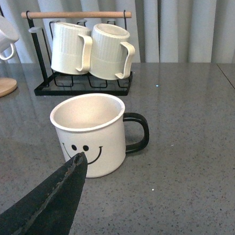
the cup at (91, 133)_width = 113 millimetres
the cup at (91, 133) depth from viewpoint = 248 millimetres
